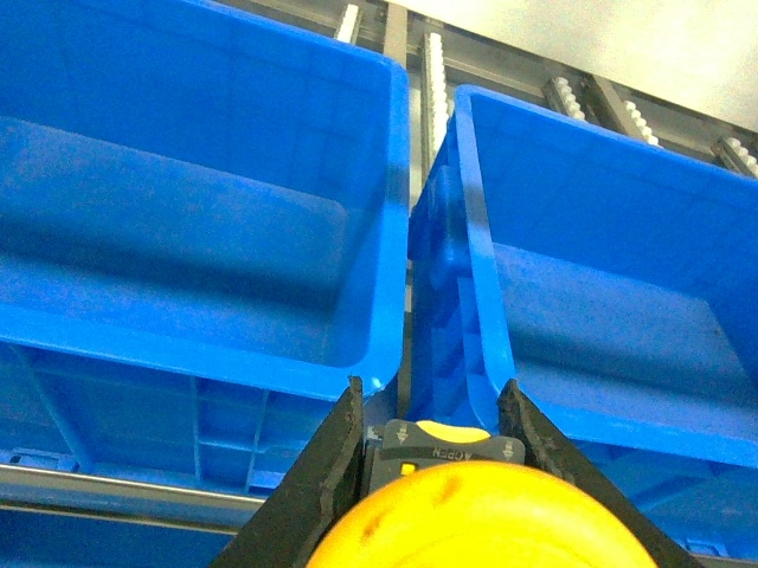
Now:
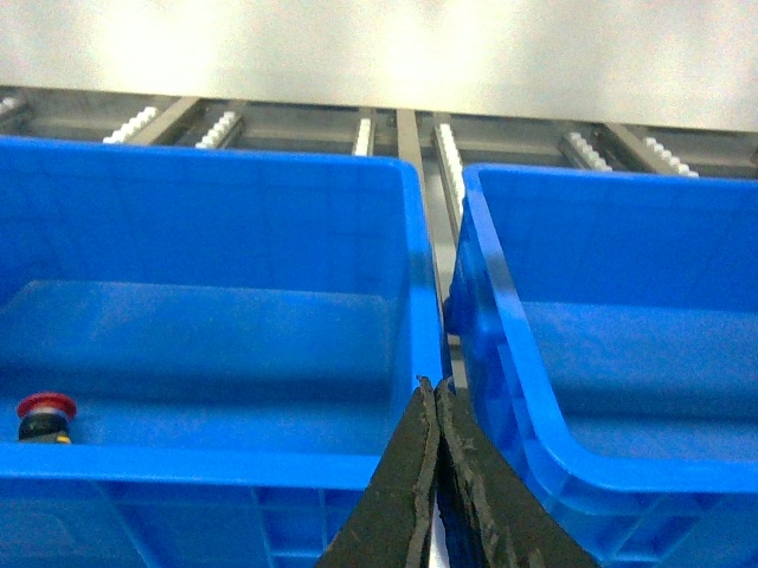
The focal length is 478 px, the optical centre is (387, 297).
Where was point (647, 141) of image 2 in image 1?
[627, 104]
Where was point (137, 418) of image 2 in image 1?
[57, 282]
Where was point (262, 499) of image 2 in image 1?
[198, 390]
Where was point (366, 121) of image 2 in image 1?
[354, 8]
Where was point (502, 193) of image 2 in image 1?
[488, 123]
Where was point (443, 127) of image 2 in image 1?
[433, 36]
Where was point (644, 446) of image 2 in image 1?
[559, 393]
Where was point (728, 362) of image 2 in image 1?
[647, 332]
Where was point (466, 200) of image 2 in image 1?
[452, 121]
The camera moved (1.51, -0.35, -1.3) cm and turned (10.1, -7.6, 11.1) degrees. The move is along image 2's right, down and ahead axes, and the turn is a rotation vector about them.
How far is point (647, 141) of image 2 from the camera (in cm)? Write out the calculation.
Same point in image 1: (627, 104)
Lens distortion: small
Corrected for the turn = (627, 104) rotated by (-10.1, 7.6, -11.1) degrees = (658, 138)
Shift in x = 658 - 647 = 11 px
Pixels from centre = 658 - 387 = 271 px
Depth = (focal length × move right - pixels from centre × move ahead) / shift = (478 × 1.51 - 271 × (-1.3)) / 11 = (721.78 - (-352.3)) / 11 = 1074.08 / 11 = 97.6 cm
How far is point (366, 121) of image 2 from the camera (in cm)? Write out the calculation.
Same point in image 1: (354, 8)
Lens distortion: small
Corrected for the turn = (354, 8) rotated by (-10.1, 7.6, -11.1) degrees = (375, 119)
Shift in x = 375 - 366 = 9 px, too small to triangulate
Depth ≈ 97.9 cm
